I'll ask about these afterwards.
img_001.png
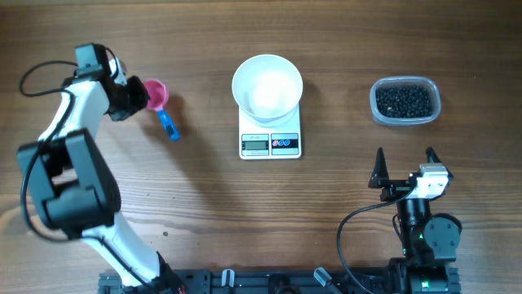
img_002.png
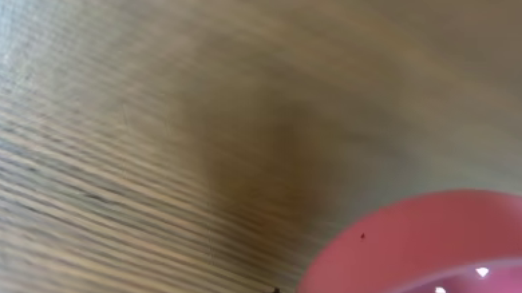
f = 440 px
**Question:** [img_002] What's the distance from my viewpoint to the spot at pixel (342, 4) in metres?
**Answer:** 0.127 m

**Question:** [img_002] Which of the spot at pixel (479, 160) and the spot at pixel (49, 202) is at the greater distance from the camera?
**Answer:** The spot at pixel (479, 160)

